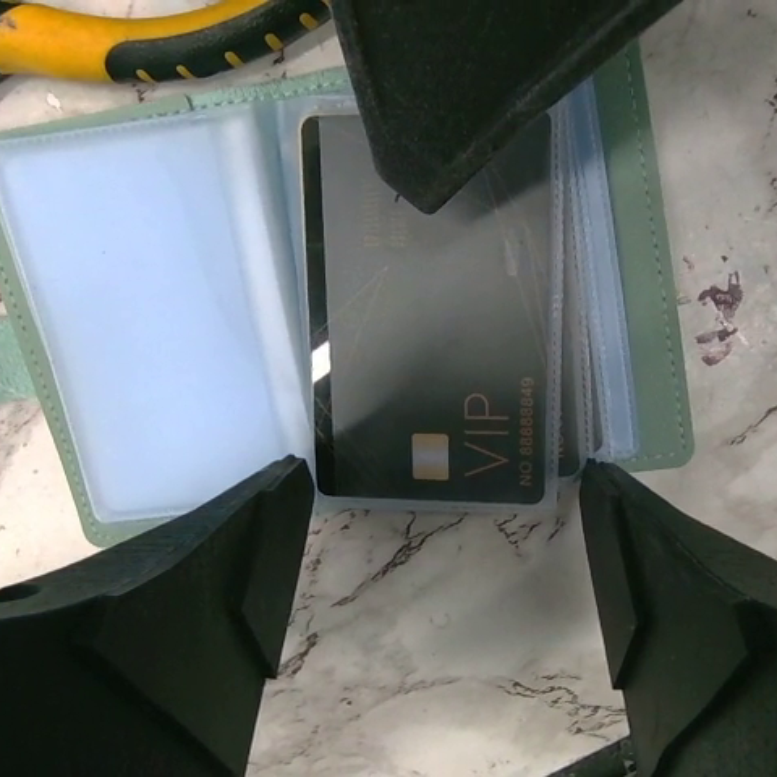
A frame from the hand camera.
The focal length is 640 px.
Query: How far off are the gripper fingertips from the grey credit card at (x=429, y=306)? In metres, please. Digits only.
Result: 0.040
